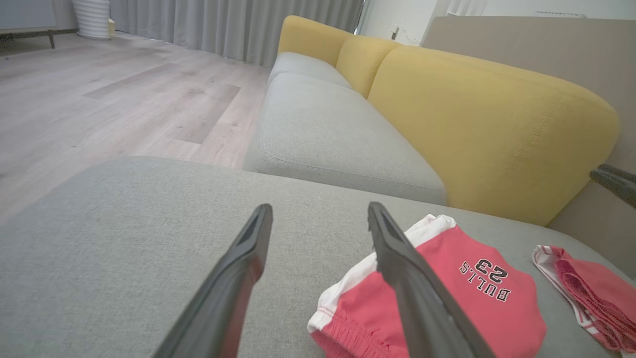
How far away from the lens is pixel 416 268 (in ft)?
0.23

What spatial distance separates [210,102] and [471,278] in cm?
180.9

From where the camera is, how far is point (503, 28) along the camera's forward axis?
1008mm

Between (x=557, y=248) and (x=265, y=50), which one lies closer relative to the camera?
(x=557, y=248)

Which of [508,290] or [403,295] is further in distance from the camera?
[508,290]

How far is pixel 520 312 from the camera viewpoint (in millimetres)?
252

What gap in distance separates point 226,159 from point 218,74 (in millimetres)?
1701

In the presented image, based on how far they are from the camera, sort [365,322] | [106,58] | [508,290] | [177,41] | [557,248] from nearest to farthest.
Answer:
1. [365,322]
2. [508,290]
3. [557,248]
4. [106,58]
5. [177,41]

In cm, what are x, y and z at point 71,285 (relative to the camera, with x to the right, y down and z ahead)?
(-21.0, 8.2, 19.5)

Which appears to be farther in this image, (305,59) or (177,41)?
(177,41)

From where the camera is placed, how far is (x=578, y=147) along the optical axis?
0.55 m

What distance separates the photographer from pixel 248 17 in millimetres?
3023

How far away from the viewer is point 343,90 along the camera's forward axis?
130.9 cm

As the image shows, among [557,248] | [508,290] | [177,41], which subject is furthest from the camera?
[177,41]

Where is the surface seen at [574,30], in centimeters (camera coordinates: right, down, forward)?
(83.2, -52.0, 72.7)

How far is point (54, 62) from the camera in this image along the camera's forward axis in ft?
5.09

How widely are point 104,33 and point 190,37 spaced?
0.95 metres

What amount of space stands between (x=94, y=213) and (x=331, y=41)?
2699 millimetres

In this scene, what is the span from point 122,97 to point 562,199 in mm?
2037

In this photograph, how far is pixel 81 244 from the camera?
229mm

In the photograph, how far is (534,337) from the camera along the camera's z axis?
8.82 inches

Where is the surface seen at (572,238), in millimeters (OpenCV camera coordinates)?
(631, 122, 573)

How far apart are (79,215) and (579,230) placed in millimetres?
1074
